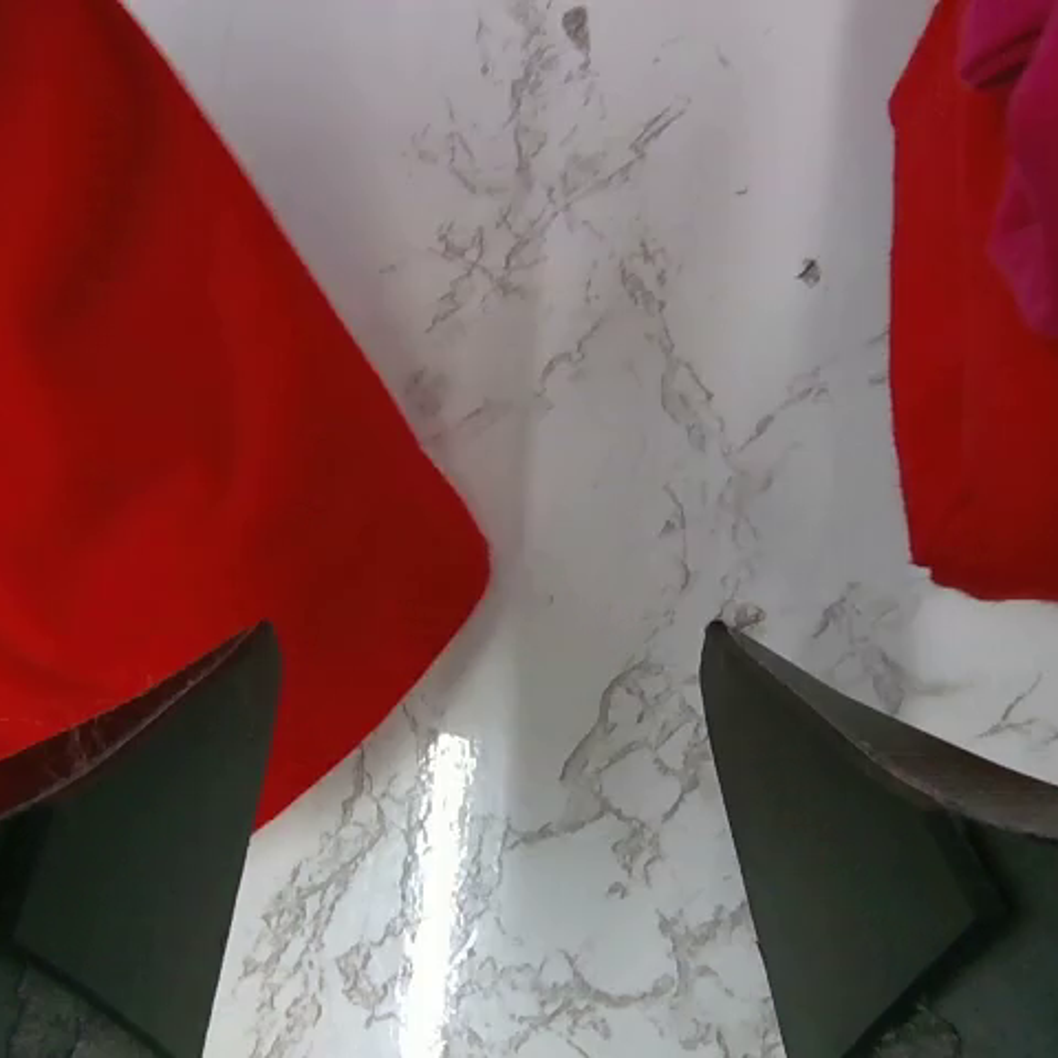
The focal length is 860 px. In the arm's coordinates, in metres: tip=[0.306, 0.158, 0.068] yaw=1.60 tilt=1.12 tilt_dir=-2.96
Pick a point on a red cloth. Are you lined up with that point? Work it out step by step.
Red cloth: pixel (98, 439)
Where the gripper would land, going straight down: (560, 671)
Gap right in the image ≈ -0.117 m
Gap up in the image ≈ 0.062 m
Image right, in the arm's axes = (cos(yaw), sin(yaw)) = (cos(1.60), sin(1.60)) = (-0.029, 1.000)
Image up, in the arm's axes = (-sin(yaw), cos(yaw)) = (-1.000, -0.029)
Move = gap right * image right + gap up * image up = -0.117 * (-0.029, 1.000) + 0.062 * (-1.000, -0.029) = (-0.059, -0.119) m
New position = tip + move = (0.306, 0.158) + (-0.059, -0.119) = (0.247, 0.039) m
Length of the move = sqrt((-0.059)^2 + (-0.119)^2) = 0.133 m
Lined up (within 0.02 m)? 0.133 >= 0.02, so no
